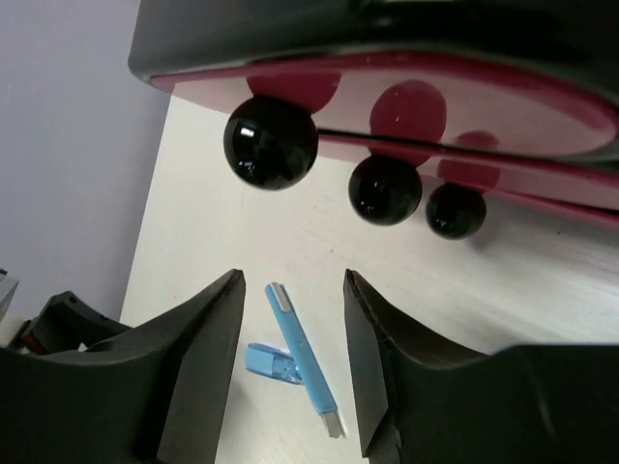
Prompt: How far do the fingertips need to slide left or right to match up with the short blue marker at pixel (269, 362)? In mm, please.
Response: For the short blue marker at pixel (269, 362): 31 mm left.

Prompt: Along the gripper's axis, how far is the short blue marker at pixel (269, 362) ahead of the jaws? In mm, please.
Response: The short blue marker at pixel (269, 362) is 47 mm ahead.

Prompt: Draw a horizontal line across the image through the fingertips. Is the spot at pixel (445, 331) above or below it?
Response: In the image, the spot at pixel (445, 331) is below the fingertips.

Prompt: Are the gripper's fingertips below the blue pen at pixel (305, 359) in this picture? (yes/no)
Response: No.

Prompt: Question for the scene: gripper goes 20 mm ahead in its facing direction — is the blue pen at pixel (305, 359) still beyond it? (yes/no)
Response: yes

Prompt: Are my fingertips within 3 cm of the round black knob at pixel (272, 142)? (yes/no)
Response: no

